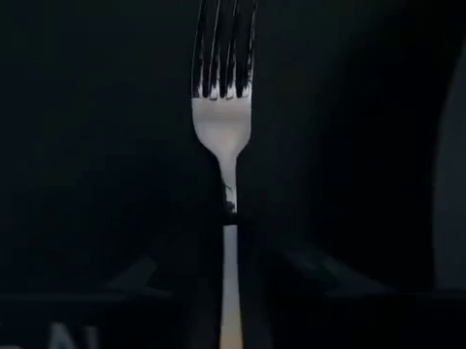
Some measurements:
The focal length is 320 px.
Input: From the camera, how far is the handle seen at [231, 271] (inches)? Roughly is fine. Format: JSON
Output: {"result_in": 4}
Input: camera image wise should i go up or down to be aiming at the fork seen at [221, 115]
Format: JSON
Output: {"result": "up"}
